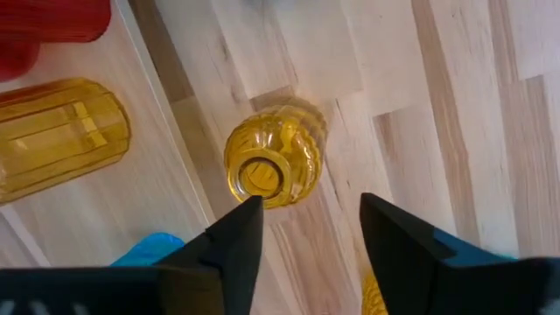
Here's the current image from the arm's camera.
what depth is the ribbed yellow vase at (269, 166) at 15.0 centimetres
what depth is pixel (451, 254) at 6.1 centimetres
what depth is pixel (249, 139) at 15.5 centimetres
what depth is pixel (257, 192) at 15.6 centimetres
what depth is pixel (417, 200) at 24.1 centimetres
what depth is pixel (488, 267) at 4.8 centimetres
